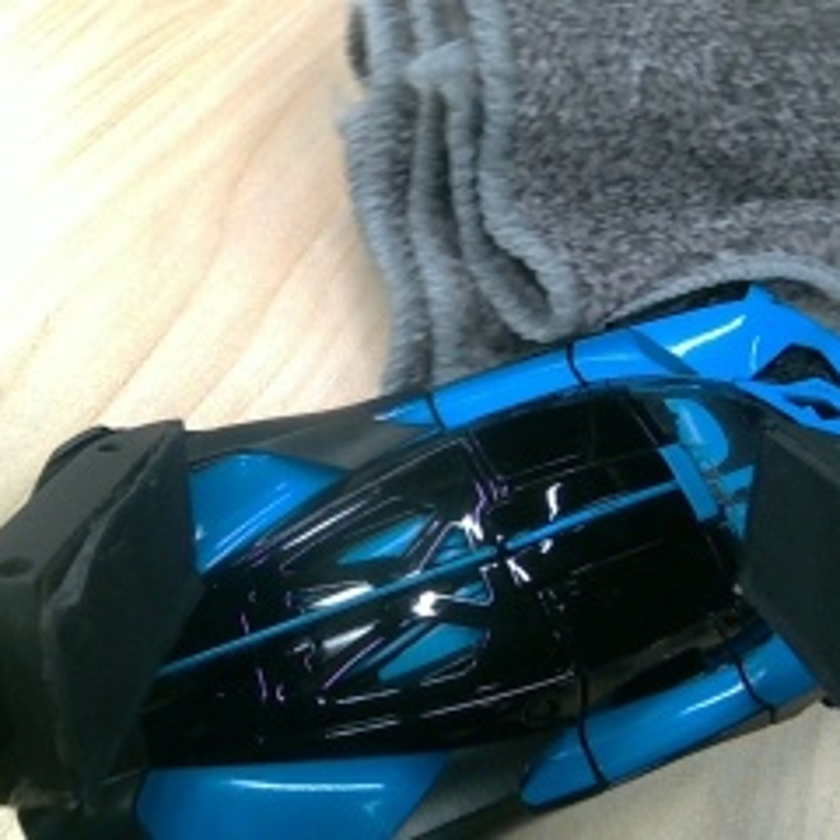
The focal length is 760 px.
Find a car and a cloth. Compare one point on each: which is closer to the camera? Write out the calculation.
Car: at (477, 638), depth ~ 8.9 cm
Cloth: at (607, 148), depth ~ 13.9 cm
Depths: 8.9 < 13.9
Answer: car
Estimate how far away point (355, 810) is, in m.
0.086
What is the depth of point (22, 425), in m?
0.138
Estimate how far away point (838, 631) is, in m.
0.075
